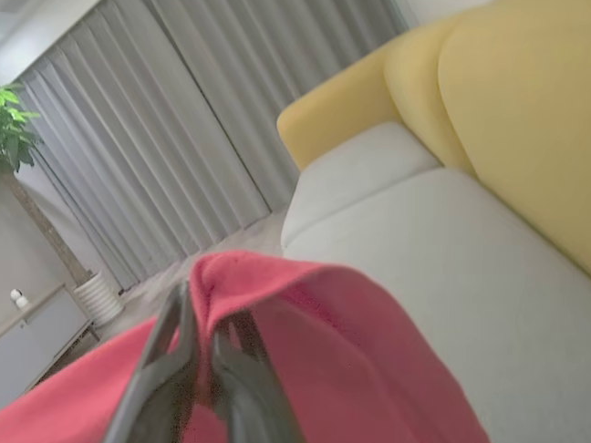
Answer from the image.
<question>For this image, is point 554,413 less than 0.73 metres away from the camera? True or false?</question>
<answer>true</answer>
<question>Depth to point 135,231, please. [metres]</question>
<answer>approx. 3.92 metres</answer>
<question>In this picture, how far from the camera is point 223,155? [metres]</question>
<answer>approx. 3.68 metres</answer>
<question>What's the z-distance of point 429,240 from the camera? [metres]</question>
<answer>approx. 0.95 metres</answer>
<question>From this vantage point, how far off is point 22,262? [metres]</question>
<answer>approx. 3.07 metres</answer>
